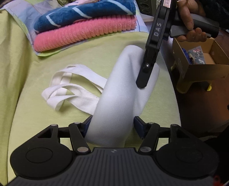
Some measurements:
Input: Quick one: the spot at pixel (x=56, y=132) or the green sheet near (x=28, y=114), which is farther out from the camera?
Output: green sheet near (x=28, y=114)
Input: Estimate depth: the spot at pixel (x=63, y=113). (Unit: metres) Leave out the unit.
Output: 0.222
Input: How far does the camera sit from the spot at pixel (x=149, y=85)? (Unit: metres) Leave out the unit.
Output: 0.189
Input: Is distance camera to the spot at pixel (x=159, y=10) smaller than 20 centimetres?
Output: yep
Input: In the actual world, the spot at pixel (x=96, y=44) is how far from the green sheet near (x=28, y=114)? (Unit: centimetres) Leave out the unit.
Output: 34.7
